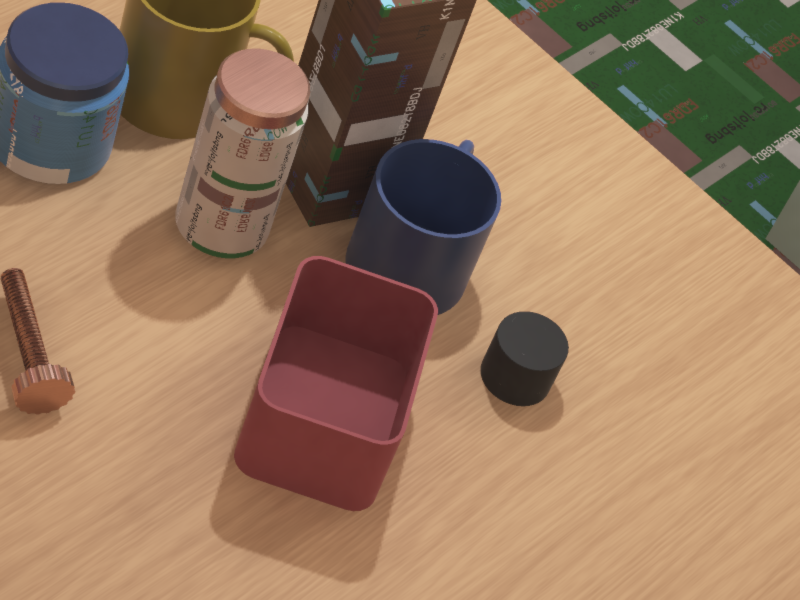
I'd like the distance from the camera to the jar at pixel [242, 153]. Use m. Just the number. 1.46
Depth reading at the spot at [151, 259]? Use m. Just the number. 1.53
Measure the straight-line distance from the cylinder at pixel [524, 358] to the mug at pixel [433, 203]. Use m. Just the number. 0.15
depth check: the cylinder at pixel [524, 358] vs the spot at [567, 11], which is farther spot at [567, 11]
For this image, determine the depth of the spot at [413, 92]. Use m. Just the number. 1.51
Give the 3D distance separating the jar at pixel [242, 153] and the spot at [151, 259]. Use m. Just the number. 0.12
Report the depth value at the spot at [47, 239]. Use m. Just the number. 1.52
Estimate how far from the lens the mug at pixel [433, 203] is. Use m. Just the number. 1.59
